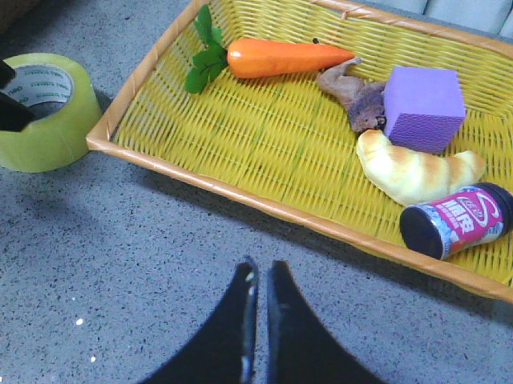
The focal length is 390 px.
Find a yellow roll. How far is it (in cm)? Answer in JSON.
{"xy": [50, 143], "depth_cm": 34.6}
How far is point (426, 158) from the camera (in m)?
0.347
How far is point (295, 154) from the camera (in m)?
0.392
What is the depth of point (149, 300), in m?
0.309
